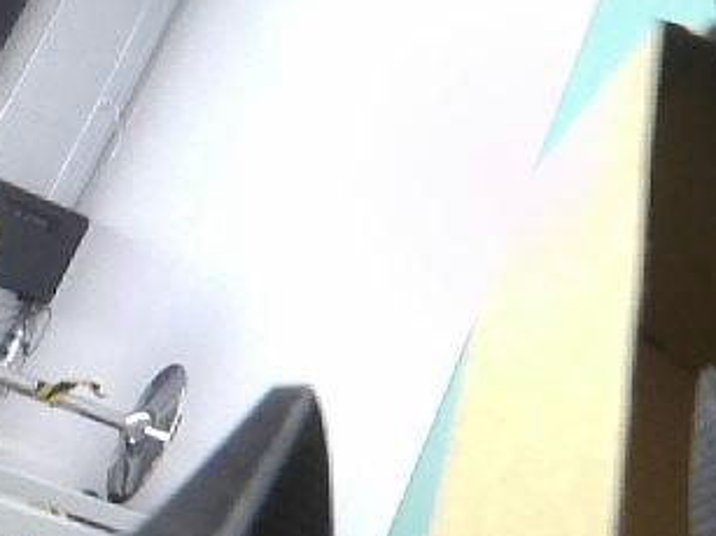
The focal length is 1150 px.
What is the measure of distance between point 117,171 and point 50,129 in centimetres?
36.2

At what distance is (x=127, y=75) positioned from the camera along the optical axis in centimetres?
448.5

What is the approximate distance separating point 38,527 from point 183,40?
3.46m

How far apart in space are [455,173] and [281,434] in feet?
7.52

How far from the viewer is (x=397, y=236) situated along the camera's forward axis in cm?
247.8

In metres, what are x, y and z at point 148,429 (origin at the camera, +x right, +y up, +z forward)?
(-0.505, -0.391, 2.970)

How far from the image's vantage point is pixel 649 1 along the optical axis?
0.67 meters

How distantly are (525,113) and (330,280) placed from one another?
26.05 inches

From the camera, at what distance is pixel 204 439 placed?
2842 mm

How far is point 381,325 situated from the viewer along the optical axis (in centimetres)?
236.9

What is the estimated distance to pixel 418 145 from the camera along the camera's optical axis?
2589mm

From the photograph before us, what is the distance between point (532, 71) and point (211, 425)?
117.7 centimetres

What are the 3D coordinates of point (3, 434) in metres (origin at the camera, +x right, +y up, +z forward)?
(-1.125, -0.525, 3.976)

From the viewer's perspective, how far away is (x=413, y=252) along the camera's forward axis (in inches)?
93.92

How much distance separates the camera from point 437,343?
2.16 m

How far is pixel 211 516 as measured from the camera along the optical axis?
94 millimetres

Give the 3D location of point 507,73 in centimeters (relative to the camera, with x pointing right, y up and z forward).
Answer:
(31.2, 41.0, 238.7)
